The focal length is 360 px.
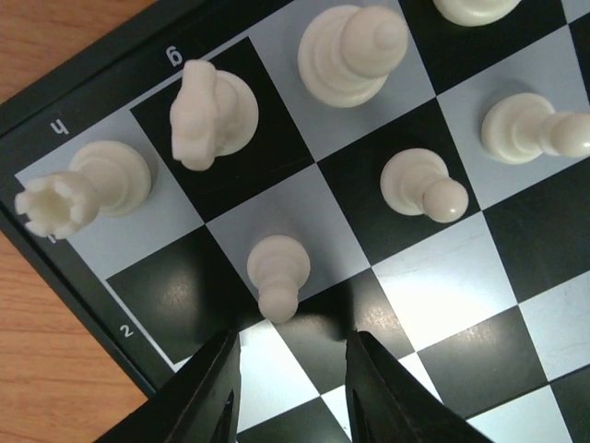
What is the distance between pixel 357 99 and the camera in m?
0.076

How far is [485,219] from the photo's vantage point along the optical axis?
0.092 m

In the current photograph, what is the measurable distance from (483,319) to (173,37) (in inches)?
4.23

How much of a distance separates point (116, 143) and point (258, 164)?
3.2 centimetres

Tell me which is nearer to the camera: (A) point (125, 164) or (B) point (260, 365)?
(A) point (125, 164)

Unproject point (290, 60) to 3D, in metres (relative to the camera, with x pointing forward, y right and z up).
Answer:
(0.079, 0.000, 0.036)

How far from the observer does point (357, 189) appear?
0.291 ft

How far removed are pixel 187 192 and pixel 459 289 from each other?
0.077 meters

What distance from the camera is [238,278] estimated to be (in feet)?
0.313

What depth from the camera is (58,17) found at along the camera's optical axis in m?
0.090

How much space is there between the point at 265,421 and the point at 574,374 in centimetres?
9.6

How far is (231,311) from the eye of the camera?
98mm

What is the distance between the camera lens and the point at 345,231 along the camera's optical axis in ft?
0.302

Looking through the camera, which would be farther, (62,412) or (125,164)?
(62,412)

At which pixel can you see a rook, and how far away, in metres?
(83, 190), 0.062 metres

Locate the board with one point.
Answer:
(442, 277)

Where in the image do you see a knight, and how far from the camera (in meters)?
(207, 111), 0.055 meters

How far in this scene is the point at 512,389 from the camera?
11.0 cm

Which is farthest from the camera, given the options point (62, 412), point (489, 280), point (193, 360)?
point (62, 412)

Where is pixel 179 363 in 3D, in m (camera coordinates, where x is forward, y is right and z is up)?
(0.103, -0.032, -0.040)
